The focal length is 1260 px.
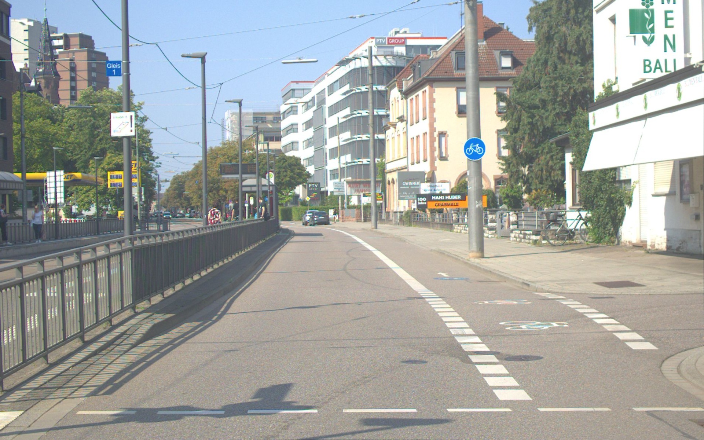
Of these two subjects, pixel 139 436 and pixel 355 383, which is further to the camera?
pixel 355 383

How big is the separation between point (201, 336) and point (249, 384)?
4.02 m

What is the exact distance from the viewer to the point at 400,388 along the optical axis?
34.4 ft

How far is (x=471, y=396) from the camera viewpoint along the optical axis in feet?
32.6

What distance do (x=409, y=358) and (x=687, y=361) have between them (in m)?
2.65

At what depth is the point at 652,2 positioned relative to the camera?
94.4 feet

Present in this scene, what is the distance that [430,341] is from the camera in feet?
44.3

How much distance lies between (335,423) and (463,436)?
0.95 m

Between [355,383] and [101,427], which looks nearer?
[101,427]

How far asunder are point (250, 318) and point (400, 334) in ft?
10.00

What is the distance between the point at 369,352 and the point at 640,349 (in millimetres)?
2740

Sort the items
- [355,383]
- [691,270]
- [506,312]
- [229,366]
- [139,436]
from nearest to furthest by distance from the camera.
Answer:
[139,436], [355,383], [229,366], [506,312], [691,270]

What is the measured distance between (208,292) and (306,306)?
2.12m

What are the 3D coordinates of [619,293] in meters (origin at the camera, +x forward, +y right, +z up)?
(20.15, 4.33, -1.24)

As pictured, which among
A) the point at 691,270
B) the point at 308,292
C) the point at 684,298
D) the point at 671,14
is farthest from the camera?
the point at 671,14

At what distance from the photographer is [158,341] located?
13.7 metres

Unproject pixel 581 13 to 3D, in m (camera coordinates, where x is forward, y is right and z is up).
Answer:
(58.74, 10.84, 9.41)

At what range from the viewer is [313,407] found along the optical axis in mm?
9464

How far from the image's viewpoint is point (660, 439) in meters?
8.19

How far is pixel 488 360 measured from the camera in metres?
12.0

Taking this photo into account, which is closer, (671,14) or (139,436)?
(139,436)

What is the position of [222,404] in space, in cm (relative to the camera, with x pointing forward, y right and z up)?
(966, -98, -144)

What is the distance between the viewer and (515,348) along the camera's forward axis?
42.5 feet
